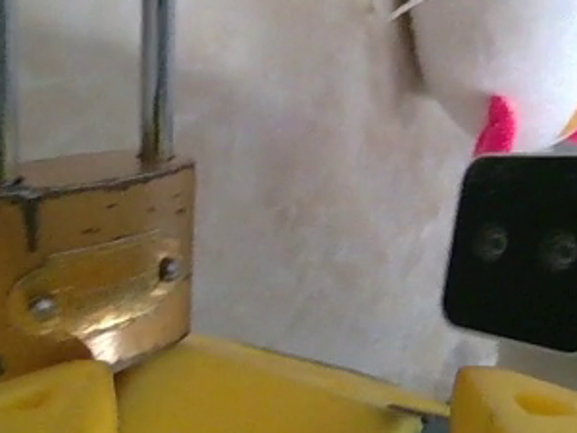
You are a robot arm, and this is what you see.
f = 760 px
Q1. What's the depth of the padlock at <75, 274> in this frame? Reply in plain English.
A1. The range from the camera to the padlock at <75, 274> is 9.1 cm.

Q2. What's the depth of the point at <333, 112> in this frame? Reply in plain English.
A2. The range from the camera to the point at <333, 112> is 26.0 cm.

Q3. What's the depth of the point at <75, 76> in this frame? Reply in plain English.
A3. The range from the camera to the point at <75, 76> is 15.5 cm.

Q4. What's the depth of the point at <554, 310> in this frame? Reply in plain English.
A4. The range from the camera to the point at <554, 310> is 16.1 cm.

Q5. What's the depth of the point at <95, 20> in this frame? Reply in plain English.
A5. The range from the camera to the point at <95, 20> is 15.8 cm.

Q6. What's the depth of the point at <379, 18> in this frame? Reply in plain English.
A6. The range from the camera to the point at <379, 18> is 28.8 cm.

